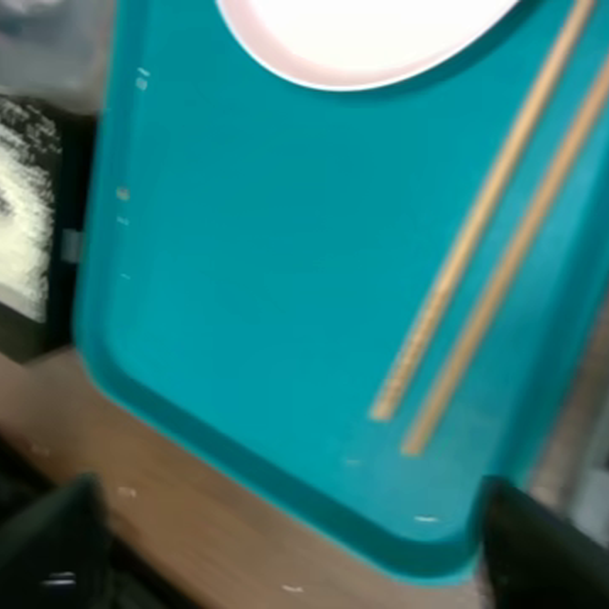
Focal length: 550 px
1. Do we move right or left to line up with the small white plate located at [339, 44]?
right
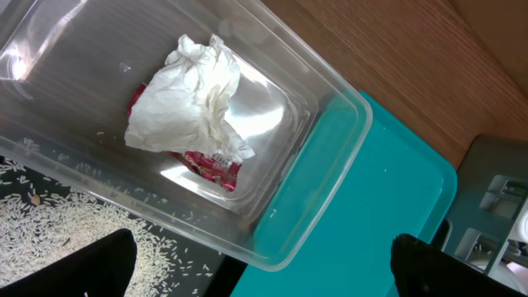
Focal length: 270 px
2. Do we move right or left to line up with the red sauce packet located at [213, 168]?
left
